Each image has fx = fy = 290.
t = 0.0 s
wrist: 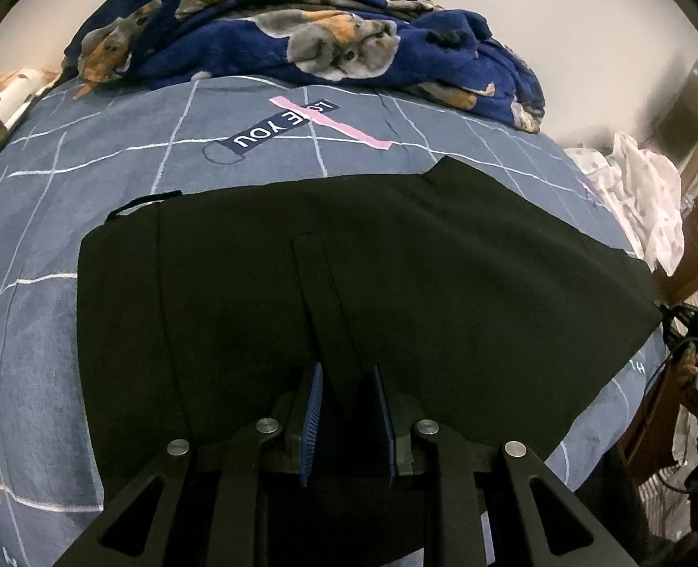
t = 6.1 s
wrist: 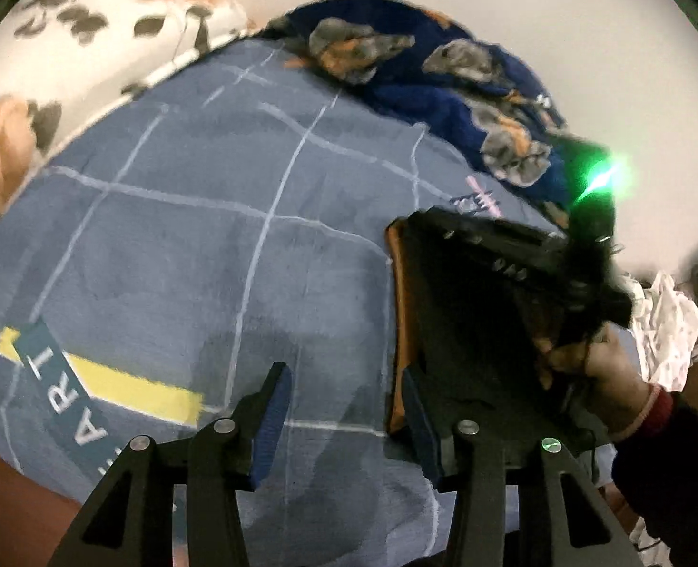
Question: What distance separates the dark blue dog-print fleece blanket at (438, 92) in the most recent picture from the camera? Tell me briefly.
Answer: 32.5 cm.

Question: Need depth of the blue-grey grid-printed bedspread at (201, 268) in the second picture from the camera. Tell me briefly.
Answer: 14.8 cm or so.

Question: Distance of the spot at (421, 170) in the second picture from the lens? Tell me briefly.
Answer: 31.4 cm, roughly.

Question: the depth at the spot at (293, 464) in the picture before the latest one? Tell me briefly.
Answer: 6.3 cm, roughly.

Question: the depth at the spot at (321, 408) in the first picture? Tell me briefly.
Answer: Somewhere near 11.2 cm.

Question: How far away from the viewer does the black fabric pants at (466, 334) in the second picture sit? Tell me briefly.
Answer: Roughly 16.9 cm from the viewpoint.

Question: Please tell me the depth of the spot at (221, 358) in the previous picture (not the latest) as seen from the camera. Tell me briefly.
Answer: Looks like 11.0 cm.

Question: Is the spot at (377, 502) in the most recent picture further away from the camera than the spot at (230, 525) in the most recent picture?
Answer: yes

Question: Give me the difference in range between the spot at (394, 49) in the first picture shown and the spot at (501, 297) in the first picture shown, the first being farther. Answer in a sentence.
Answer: The spot at (394, 49) in the first picture shown is 10.9 cm farther back.

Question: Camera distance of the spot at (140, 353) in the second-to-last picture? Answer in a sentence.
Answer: It's about 9.9 cm away.

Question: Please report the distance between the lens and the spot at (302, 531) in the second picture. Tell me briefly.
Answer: 9.9 cm.

